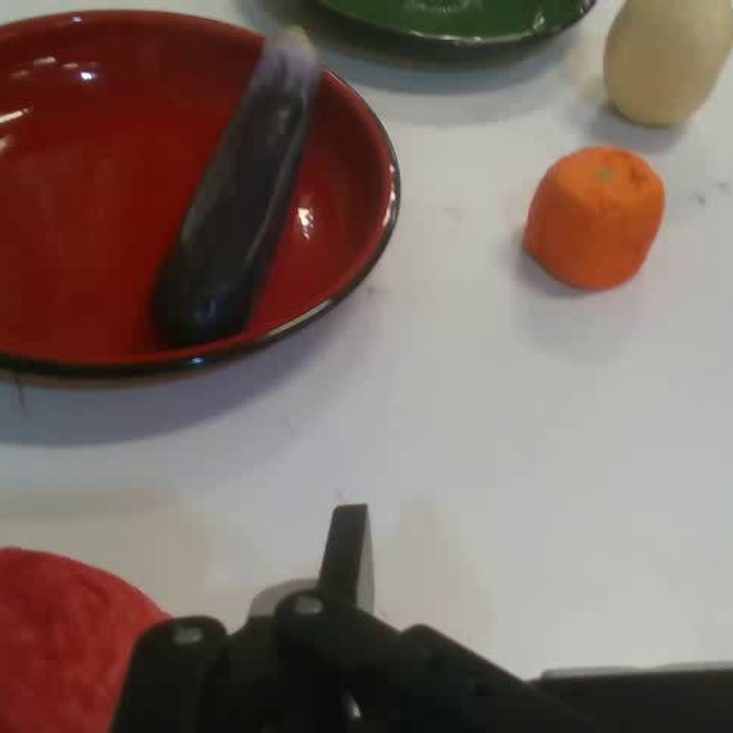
(1) With the camera turning rightward, would whatever is at the centre of the current view leave the shot later or earlier than the eggplant?
Solution: later
(2) Which direction, left or right from the camera's perspective, does the eggplant travel if someone pushes it directly away from the orange fruit at x=599, y=205?
Solution: left
(3) In a 1x2 grid whose cells are indexed by decreasing x, which cell contains the orange fruit at x=599, y=205, column 0 or column 1?
Solution: column 0
